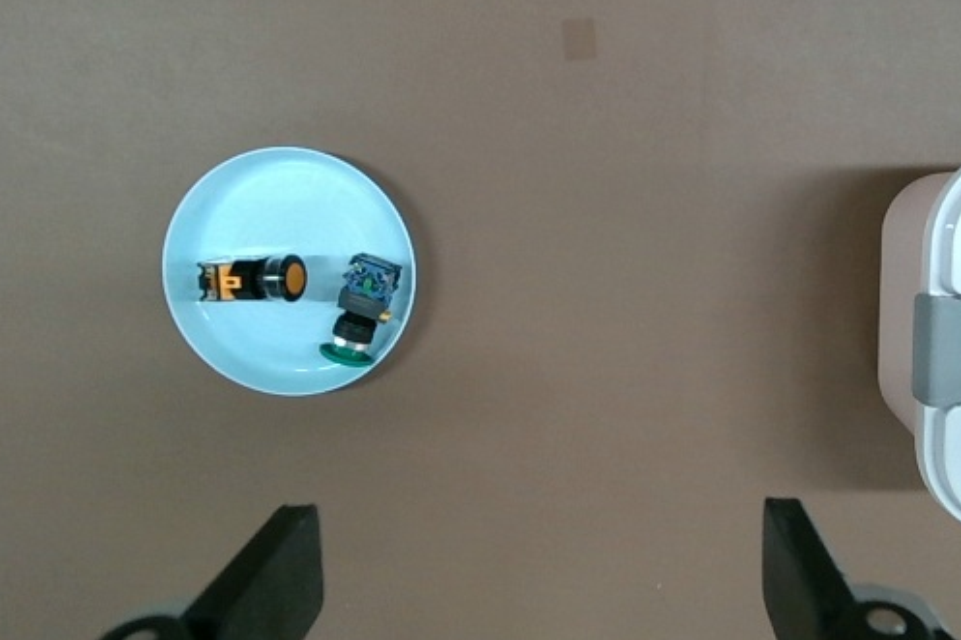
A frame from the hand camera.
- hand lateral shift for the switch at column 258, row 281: 23.0 cm left
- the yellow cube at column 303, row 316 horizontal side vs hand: No yellow cube in view
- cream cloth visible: No
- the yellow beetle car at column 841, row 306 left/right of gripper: Not in the image
